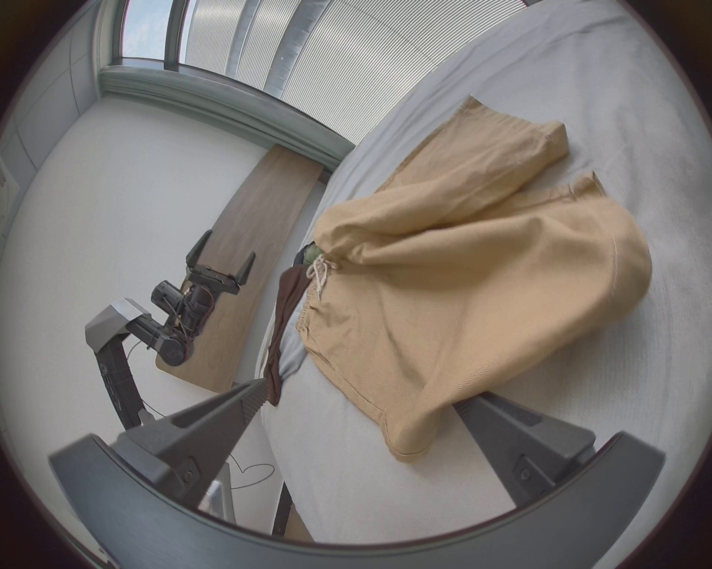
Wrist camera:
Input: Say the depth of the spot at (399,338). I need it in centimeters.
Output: ~18.5 cm
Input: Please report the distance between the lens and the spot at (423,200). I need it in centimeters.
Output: ~16.6 cm
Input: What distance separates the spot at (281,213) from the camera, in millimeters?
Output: ~1041 mm
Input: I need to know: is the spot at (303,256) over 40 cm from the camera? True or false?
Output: true
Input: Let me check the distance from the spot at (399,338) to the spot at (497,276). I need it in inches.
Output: ~4.2 in
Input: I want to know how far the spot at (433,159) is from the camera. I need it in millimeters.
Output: ~254 mm
